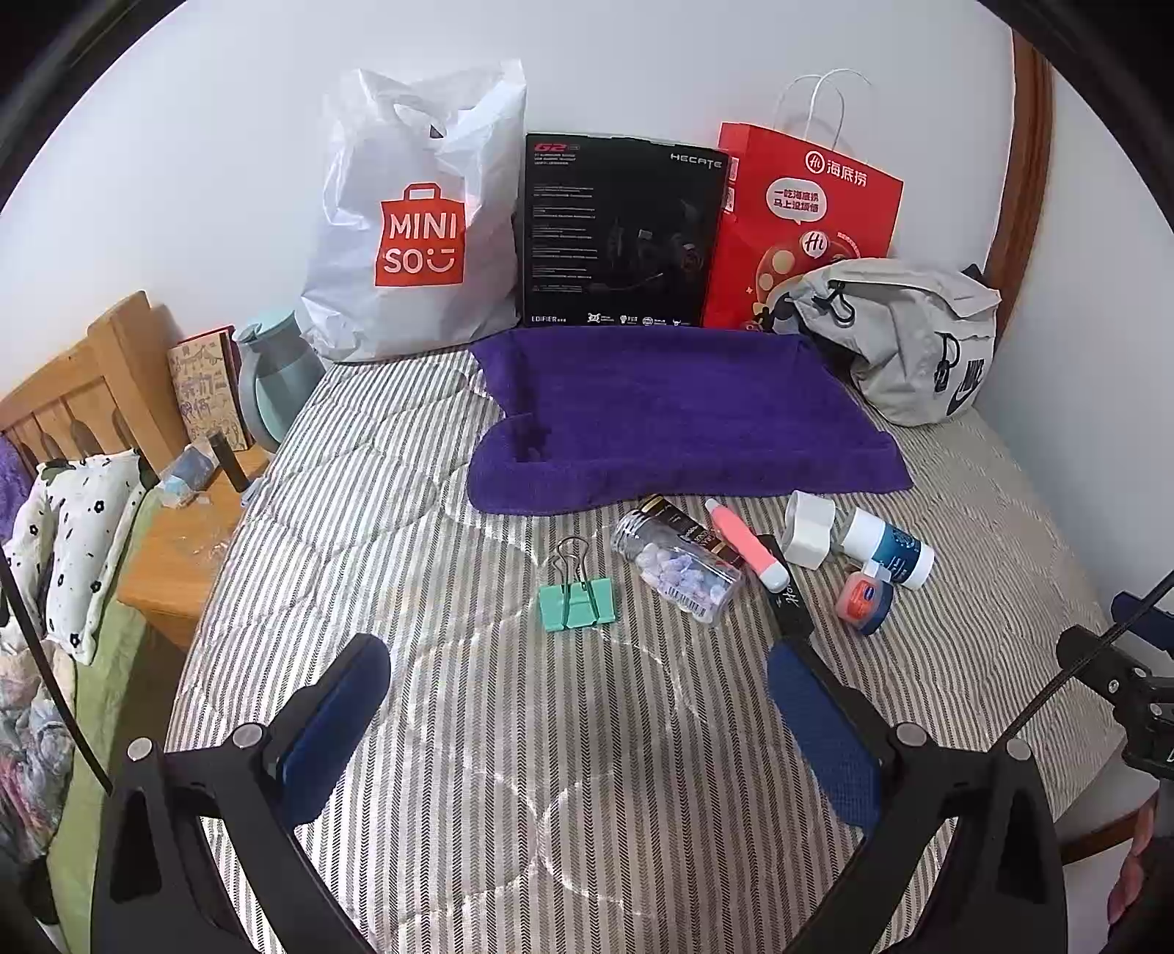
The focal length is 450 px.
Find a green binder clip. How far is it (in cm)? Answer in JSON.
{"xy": [580, 601], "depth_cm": 25.1}
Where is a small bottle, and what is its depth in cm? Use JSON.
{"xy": [866, 597], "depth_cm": 24.4}
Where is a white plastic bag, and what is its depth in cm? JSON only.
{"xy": [413, 263], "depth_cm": 35.3}
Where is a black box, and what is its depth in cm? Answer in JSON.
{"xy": [617, 216], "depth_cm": 39.6}
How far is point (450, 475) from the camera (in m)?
0.34
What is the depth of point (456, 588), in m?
0.27
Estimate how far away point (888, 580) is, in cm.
25.4
